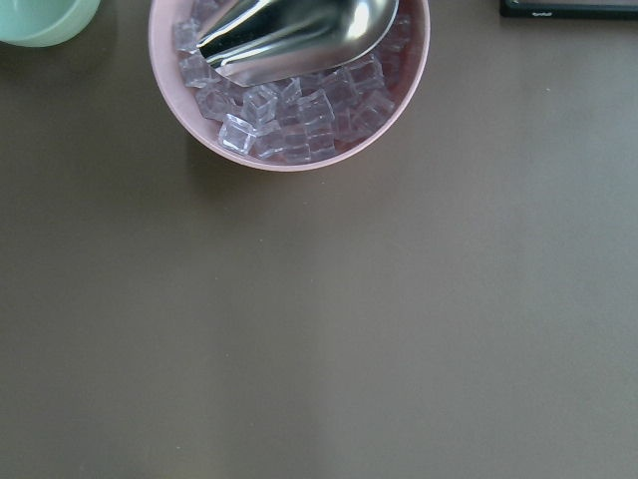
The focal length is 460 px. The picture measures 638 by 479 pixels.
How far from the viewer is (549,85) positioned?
0.41m

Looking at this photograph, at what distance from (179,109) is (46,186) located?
18.8 centimetres

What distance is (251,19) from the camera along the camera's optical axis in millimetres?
339

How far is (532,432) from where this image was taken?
40.6 centimetres

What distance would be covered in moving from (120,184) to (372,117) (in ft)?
0.81

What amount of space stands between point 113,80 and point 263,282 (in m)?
0.24

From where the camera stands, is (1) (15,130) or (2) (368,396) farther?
(1) (15,130)

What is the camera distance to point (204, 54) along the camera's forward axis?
35.4cm

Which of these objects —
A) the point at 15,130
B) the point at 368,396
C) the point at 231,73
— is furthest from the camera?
the point at 15,130

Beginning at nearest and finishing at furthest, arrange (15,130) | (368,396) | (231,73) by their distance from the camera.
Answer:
(231,73) → (368,396) → (15,130)

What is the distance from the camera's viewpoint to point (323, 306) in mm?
421

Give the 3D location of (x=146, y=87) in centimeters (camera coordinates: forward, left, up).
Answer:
(43.7, 16.5, 14.3)

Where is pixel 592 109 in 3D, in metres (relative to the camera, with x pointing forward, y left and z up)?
(0.410, -0.243, 0.115)

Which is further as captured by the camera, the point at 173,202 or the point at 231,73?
the point at 173,202

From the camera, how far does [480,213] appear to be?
41.4cm

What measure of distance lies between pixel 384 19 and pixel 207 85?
145 mm

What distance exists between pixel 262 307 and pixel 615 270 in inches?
12.43

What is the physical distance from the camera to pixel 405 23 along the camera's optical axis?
348 millimetres

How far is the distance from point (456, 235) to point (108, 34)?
0.38 metres

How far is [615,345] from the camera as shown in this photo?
15.88 inches

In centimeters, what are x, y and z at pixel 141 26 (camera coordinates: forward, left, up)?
(43.9, 17.1, 20.2)

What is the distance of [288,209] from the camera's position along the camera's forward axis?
0.43 m
